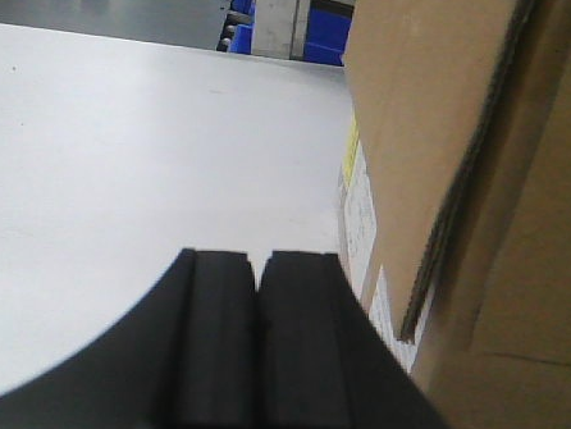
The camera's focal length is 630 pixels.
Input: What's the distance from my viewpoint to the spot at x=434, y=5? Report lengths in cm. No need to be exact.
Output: Maybe 19 cm.
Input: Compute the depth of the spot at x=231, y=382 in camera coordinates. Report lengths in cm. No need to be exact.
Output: 8 cm or so.
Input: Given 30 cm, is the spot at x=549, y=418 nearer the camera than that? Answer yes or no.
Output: yes
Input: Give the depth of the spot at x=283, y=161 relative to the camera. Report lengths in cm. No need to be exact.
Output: Approximately 51 cm.
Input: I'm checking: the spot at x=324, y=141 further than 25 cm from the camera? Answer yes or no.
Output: yes
